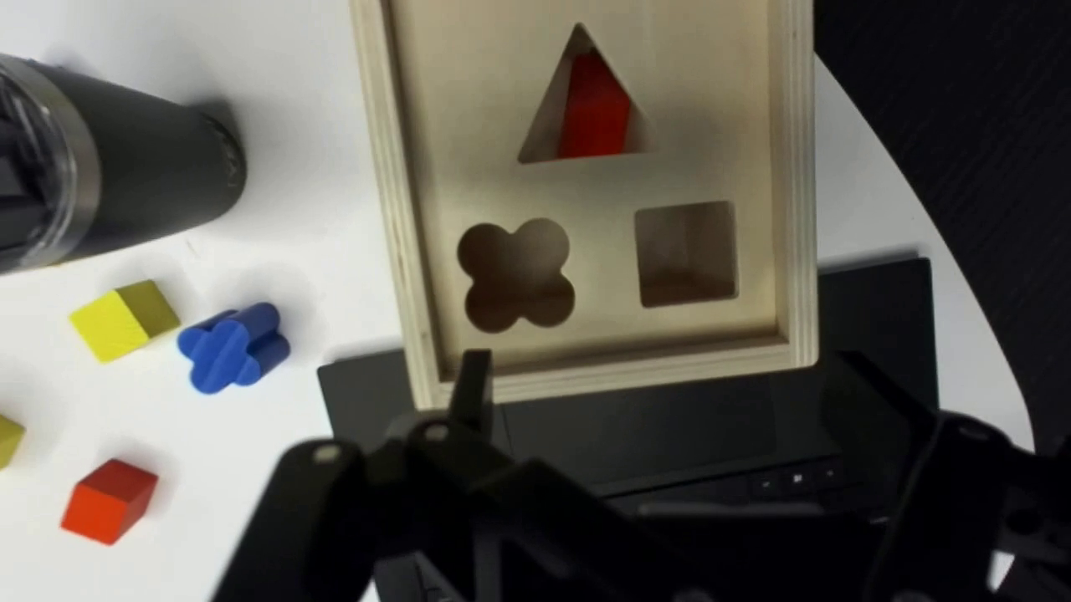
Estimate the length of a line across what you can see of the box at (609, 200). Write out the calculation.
Real size ~ 14.0 cm
Opposite edges: (382, 204), (813, 198)
Size in pixels = sqrt((813 - 382)**2 + (204 - 198)**2) = 431 px
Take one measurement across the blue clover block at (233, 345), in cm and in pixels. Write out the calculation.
Real size ~ 3.8 cm
Opposite edges: (223, 313), (247, 384)
Size in pixels = sqrt((247 - 223)**2 + (384 - 313)**2) = 75 px
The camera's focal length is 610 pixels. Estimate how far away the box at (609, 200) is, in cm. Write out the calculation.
Depth = focal length * real size / size in pixels = 610 * 14.0 / 431 = 19.8 cm
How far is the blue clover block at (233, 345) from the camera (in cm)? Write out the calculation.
Depth = focal length * real size / size in pixels = 610 * 3.8 / 75 = 30.9 cm
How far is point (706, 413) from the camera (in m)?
0.36
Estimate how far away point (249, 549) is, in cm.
8.6
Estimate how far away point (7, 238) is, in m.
0.20
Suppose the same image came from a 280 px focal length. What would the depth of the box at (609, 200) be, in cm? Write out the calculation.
Depth = focal length * real size / size in pixels = 280 * 14.0 / 431 = 9.1 cm
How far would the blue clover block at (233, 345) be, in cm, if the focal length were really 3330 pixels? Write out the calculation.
Depth = focal length * real size / size in pixels = 3330 * 3.8 / 75 = 168.7 cm
